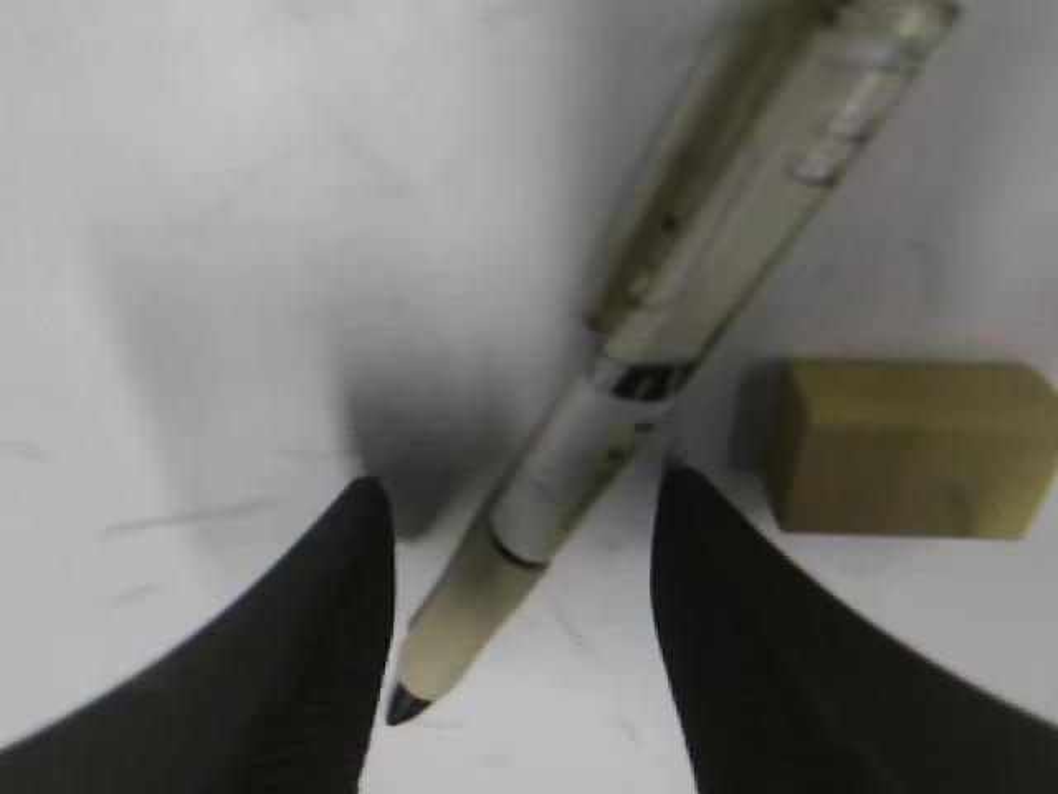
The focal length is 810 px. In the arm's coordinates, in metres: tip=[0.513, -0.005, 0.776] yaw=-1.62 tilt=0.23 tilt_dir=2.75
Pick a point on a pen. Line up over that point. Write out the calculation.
Pen: pixel (726, 182)
Going straight down, the gripper lands at: (524, 536)
Offset right in the picture ~ 0.021 m
Offset up in the picture ~ 0.056 m
Picture right, in the arm's axes = (cos(yaw), sin(yaw)) = (cos(-1.62), sin(-1.62)) = (-0.049, -0.999)
Picture up, in the arm's axes = (-sin(yaw), cos(yaw)) = (0.999, -0.049)
Move = offset right * picture right + offset up * picture up = 0.021 * (-0.049, -0.999) + 0.056 * (0.999, -0.049) = (0.055, -0.024) m
Goal = tip + move = (0.513, -0.005) + (0.055, -0.024) = (0.568, -0.029) m
Distance to move = sqrt(0.055**2 + (-0.024)**2) = 0.060 m
Lined up before the move (within 0.02 m)? 0.060 >= 0.02, so no
